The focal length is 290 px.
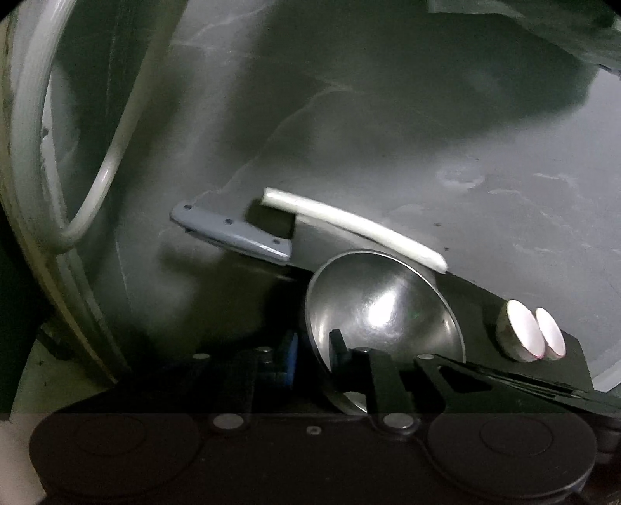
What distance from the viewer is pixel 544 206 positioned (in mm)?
265

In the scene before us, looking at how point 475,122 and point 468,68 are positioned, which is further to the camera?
point 475,122

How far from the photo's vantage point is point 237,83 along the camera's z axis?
0.748ft

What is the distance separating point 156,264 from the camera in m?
0.416

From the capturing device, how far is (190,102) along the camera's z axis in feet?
0.793

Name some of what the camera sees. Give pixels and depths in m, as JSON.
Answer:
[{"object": "shiny steel bowl", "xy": [382, 307], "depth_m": 0.211}, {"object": "grey handle", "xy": [233, 229], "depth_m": 0.232}]

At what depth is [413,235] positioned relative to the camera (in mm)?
327

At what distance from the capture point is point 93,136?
0.219m

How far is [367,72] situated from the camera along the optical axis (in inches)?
8.29

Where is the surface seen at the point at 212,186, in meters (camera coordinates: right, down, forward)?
(-0.117, -0.090, 0.309)

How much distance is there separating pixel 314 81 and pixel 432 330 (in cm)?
23.0

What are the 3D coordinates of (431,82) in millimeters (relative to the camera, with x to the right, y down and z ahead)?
(104, -163, 207)

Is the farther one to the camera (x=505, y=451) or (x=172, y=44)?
(x=172, y=44)

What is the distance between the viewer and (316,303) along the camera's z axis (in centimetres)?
18.3

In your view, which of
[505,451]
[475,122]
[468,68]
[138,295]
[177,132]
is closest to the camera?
[505,451]

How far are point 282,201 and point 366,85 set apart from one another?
0.466ft

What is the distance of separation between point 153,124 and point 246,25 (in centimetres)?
14.9

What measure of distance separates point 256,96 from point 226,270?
0.164m
